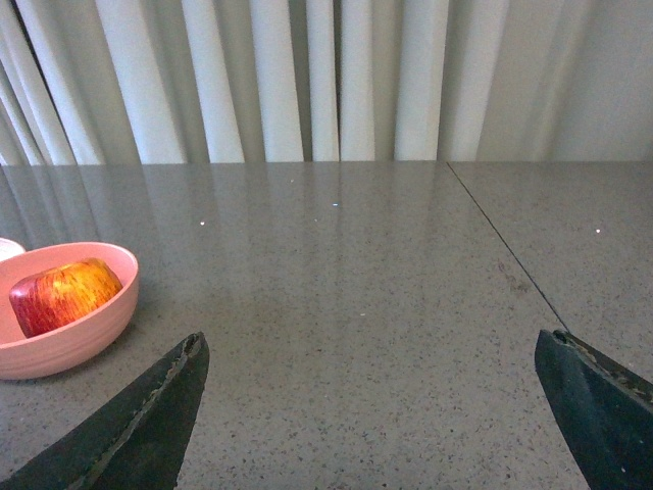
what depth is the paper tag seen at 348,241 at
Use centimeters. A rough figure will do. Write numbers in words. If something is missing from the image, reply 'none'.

none

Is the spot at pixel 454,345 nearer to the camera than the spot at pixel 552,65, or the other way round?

the spot at pixel 454,345

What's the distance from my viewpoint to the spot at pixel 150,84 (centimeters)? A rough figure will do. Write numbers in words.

sixty-five centimetres

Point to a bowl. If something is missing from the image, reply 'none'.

77,331

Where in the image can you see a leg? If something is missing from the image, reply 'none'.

none

